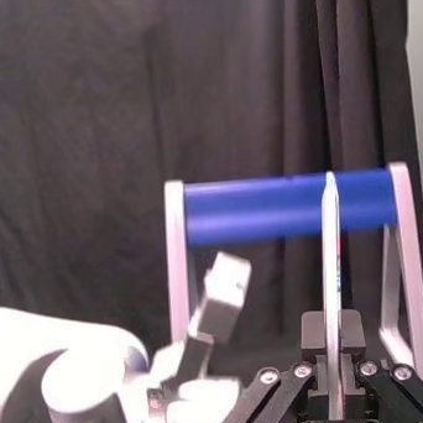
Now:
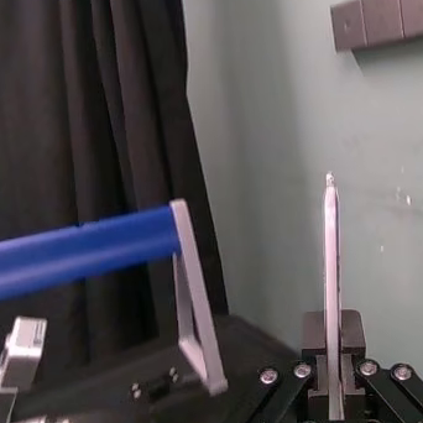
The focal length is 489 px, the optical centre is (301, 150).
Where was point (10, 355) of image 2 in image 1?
[209, 296]
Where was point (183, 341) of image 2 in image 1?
[385, 332]
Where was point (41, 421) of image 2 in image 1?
[235, 380]
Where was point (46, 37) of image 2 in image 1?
[270, 3]
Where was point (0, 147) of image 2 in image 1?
[222, 110]
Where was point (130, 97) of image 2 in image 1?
[347, 58]
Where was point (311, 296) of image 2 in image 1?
out of view
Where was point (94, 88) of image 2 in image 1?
[311, 53]
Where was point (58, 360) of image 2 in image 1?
[254, 323]
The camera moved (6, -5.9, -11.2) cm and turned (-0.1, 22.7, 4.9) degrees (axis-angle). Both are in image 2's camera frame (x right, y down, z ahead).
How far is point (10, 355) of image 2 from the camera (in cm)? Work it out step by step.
In image 1: (209, 296)
Lens distortion: too large to triangulate
Depth by eye ~ 37.7 cm
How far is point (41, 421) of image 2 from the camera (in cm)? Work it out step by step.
In image 1: (235, 380)
Lens distortion: small
Corrected for the turn = (235, 380) rotated by (0.1, -22.7, -4.9) degrees = (39, 425)
Parallax in y = 425 - 421 = 4 px, too small to triangulate
Depth by eye ~ 45.8 cm
